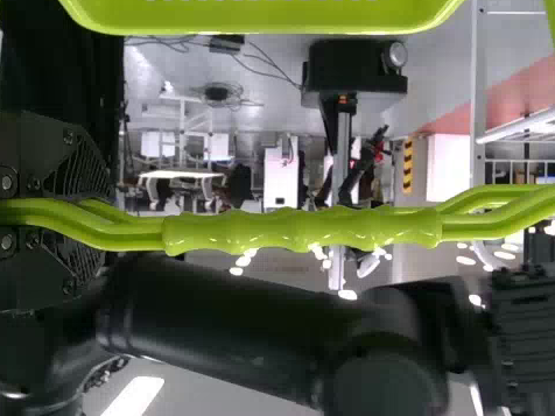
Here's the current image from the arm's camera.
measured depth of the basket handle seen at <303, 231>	163 millimetres
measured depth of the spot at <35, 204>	160 millimetres
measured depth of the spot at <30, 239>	164 millimetres
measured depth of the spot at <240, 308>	297 millimetres
